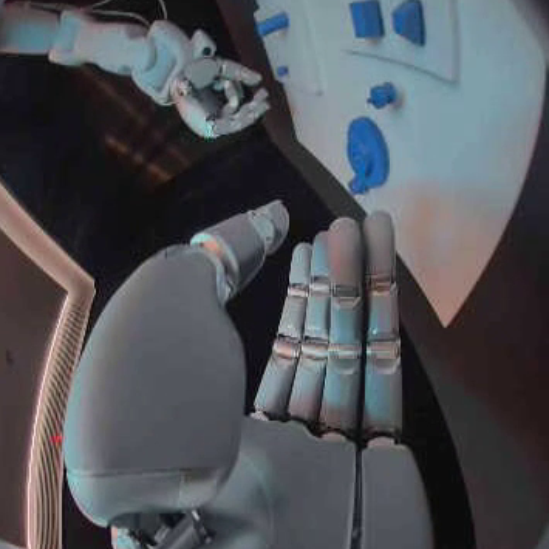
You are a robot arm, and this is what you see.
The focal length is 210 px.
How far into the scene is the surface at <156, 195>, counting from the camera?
1.178 meters
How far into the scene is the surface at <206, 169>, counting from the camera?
1.143 meters
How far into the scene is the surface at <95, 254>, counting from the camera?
1.268 meters
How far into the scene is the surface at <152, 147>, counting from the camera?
0.969 meters
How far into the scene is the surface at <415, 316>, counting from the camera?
0.250 meters
